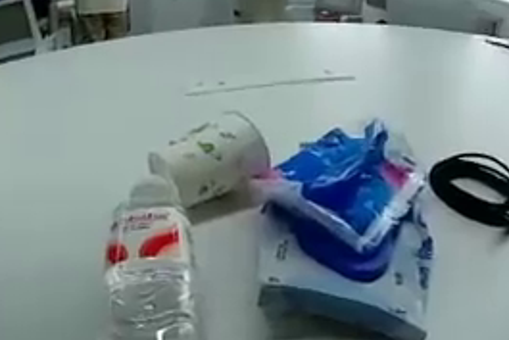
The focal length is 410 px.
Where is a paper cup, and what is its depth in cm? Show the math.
Pixel: (210, 158)
Edge pixels: (194, 128), (226, 193)
Size in the image = sqrt((226 - 194)^2 + (193 - 128)^2) = 72 px
True size ≈ 5.9 cm
Distance = focal length * true size / size in the image = 410 * 5.9 / 72 = 33.6 cm
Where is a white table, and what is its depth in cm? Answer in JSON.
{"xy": [54, 141], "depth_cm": 46.1}
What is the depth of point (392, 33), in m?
1.091
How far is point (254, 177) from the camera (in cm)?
32.3
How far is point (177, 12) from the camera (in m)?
1.557
